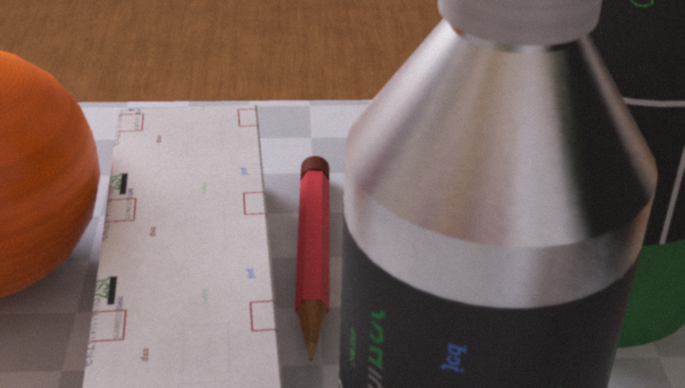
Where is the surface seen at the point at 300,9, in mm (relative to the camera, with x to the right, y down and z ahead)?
(-85, -379, 2042)

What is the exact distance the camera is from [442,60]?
0.186m

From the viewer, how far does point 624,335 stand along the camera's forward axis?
0.303 m

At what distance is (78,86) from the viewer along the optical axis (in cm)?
176.1

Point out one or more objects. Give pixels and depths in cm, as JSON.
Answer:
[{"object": "pencil", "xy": [313, 250], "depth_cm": 32.6}]

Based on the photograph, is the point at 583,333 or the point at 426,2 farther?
the point at 426,2

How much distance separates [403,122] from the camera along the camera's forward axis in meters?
0.190

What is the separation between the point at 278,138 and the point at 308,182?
4.8 centimetres

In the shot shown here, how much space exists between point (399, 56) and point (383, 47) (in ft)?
0.160

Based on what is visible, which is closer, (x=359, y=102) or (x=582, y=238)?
(x=582, y=238)

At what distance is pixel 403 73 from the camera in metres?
0.197

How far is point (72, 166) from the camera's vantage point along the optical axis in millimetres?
295

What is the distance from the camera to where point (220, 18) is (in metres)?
2.001

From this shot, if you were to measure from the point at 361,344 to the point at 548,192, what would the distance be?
59mm

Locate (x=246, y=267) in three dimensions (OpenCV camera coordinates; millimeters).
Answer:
(-27, 20, 279)

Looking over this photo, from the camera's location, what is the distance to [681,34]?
245mm

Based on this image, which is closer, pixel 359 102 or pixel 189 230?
pixel 189 230

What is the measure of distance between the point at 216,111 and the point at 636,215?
19.2cm
